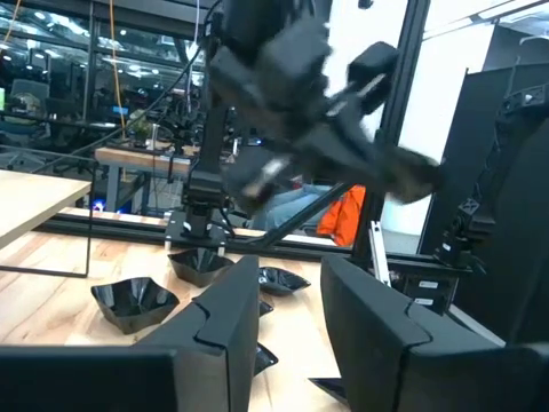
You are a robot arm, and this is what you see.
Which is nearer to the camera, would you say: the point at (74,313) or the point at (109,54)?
the point at (74,313)
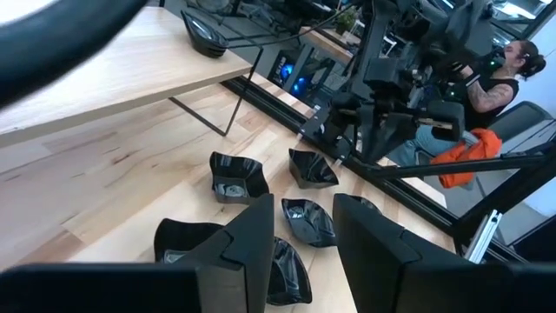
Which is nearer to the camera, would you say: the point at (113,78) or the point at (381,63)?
the point at (113,78)
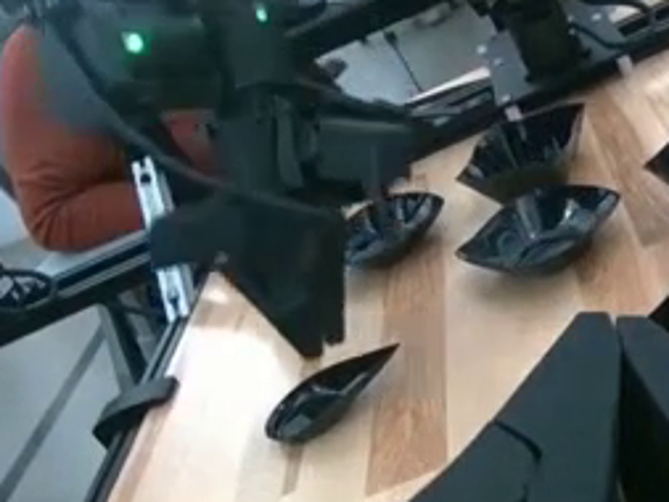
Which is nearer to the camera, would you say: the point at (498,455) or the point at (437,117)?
the point at (498,455)
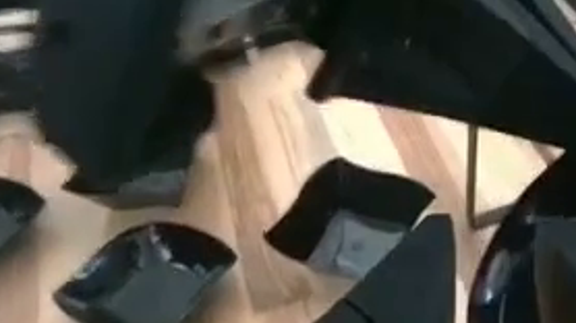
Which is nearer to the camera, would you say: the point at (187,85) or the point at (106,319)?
the point at (187,85)
